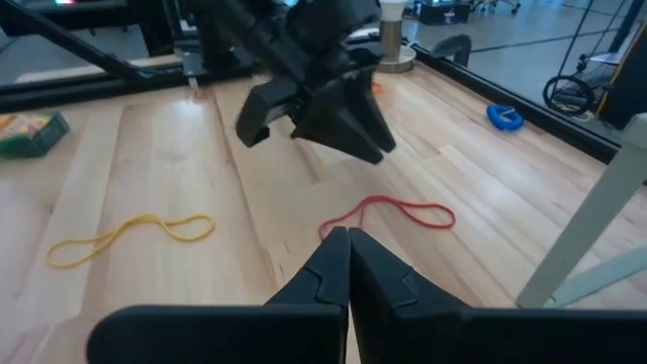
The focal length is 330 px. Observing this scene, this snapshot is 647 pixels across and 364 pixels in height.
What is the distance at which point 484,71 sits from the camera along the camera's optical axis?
9.052 feet

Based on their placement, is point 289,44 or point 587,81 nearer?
point 289,44

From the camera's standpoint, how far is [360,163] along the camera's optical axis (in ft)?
1.237

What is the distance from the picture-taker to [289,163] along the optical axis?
38.0 cm

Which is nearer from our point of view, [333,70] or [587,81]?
[333,70]

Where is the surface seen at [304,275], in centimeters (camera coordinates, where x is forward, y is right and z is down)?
(7.1, -0.3, 2.0)

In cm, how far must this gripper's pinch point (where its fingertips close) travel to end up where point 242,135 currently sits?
16.8

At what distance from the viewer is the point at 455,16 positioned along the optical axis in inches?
150.44

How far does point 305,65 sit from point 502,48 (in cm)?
365.0

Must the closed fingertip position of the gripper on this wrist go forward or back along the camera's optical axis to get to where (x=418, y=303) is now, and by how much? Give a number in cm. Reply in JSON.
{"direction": "back", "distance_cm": 5.0}

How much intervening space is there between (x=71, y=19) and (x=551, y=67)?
333.0cm

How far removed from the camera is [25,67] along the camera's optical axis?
0.643m

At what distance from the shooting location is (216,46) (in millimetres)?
550

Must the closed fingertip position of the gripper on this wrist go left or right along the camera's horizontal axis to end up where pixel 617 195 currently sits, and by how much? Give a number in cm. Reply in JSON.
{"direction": "right", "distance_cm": 13.2}

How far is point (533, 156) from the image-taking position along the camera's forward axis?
37.9 cm

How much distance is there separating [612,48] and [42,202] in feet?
12.136

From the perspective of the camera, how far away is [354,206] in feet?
1.054

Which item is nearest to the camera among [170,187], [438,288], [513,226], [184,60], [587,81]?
[438,288]

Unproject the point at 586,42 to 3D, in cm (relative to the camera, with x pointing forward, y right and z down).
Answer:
(318.2, 262.5, -138.7)

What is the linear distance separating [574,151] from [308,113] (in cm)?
33.6

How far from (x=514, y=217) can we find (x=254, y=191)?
0.836 feet

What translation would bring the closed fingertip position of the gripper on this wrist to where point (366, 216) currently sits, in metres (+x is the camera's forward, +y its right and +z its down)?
(0.200, 0.033, 0.013)

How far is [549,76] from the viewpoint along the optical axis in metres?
2.635

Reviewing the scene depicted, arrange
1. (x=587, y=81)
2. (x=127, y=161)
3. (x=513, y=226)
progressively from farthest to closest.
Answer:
1. (x=587, y=81)
2. (x=127, y=161)
3. (x=513, y=226)

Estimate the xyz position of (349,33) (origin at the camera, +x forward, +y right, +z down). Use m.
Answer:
(0.256, 0.023, -0.118)

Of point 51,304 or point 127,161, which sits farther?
point 127,161

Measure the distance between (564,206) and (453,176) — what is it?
0.346ft
